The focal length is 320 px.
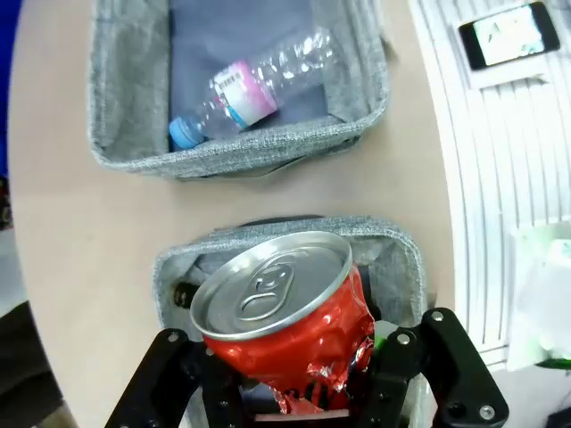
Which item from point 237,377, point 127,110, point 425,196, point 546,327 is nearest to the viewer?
point 237,377

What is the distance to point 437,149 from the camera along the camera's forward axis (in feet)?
0.922

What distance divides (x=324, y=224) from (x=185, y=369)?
0.170 meters

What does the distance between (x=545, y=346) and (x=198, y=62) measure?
620mm

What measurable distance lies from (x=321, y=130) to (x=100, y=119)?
16.4 centimetres

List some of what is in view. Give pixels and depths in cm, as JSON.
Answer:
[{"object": "dented red can", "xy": [281, 322], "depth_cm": 8.5}]

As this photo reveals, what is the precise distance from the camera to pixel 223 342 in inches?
3.56

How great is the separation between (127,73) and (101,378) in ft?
1.340

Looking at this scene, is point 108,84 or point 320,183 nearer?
point 108,84

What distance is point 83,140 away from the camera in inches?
13.46

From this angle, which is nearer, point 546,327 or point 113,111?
point 113,111

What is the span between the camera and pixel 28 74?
1.157 ft

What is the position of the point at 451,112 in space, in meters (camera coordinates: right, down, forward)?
(0.233, -0.150, 0.401)

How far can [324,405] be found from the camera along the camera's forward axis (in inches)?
3.57

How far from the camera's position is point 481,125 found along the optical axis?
0.394 metres

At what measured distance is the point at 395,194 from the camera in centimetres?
29.3

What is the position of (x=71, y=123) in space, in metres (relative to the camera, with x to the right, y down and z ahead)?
(-0.280, -0.124, 0.343)

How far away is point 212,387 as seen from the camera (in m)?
0.087
